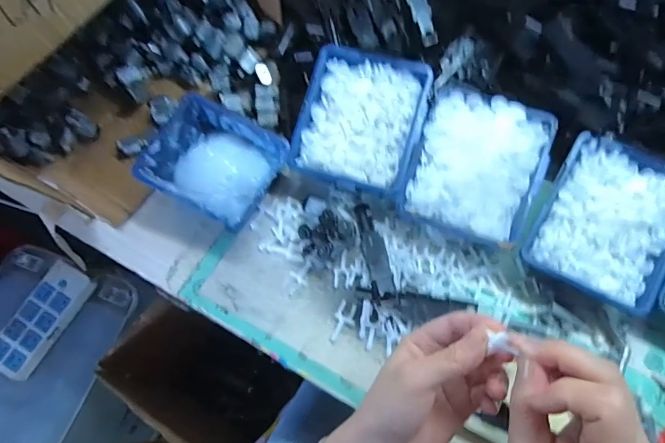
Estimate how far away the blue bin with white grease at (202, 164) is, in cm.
44.2
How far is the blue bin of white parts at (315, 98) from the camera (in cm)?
43.7
